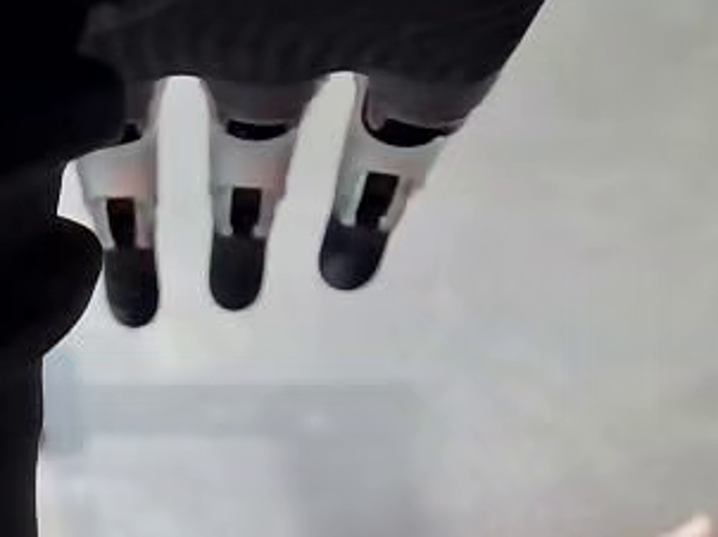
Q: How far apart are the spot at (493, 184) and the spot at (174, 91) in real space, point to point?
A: 17.3cm.
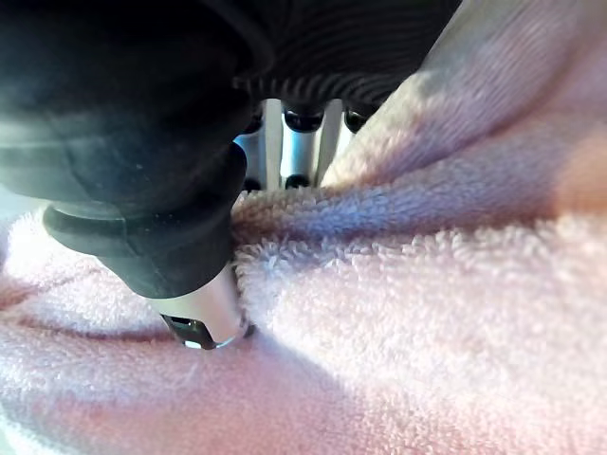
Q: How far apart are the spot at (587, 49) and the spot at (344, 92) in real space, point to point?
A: 7.7cm.
